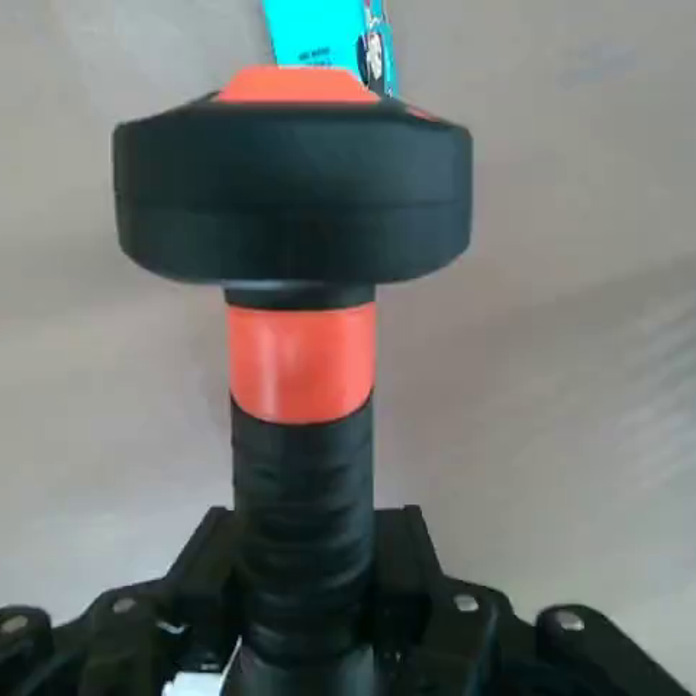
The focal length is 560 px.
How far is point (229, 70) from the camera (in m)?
0.23
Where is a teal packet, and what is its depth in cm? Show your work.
Position in the image: (325, 31)
Edge pixels: (273, 49), (393, 49)
Span in the image = 393 − 273 = 120 px
Physical span ≈ 5.0 cm
Depth = focal length × physical span ÷ span in the image = 560 × 5.0 ÷ 120 = 23.3 cm
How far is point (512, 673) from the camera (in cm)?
9.4
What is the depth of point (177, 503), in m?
0.31
